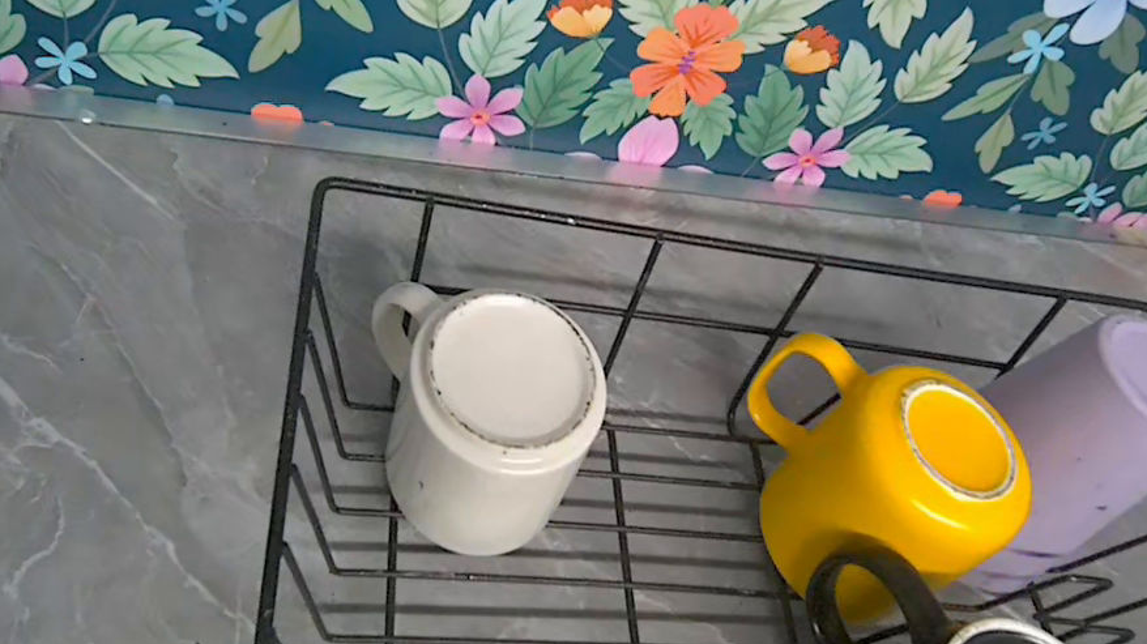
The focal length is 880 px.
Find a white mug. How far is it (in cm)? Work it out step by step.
Pixel: (497, 369)
Edge pixels: (489, 291), (489, 554)
Size in pixels = 554 − 291 = 263 px
Real size ≈ 10.7 cm
Depth = focal length × real size ÷ size in pixels = 880 × 10.7 ÷ 263 = 35.8 cm
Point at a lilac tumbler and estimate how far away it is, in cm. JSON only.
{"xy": [1116, 406], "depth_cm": 36.5}
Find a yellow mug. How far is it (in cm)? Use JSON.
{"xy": [907, 472], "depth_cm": 34.9}
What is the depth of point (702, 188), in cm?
62.9
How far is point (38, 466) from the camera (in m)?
0.393
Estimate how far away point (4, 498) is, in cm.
38.2
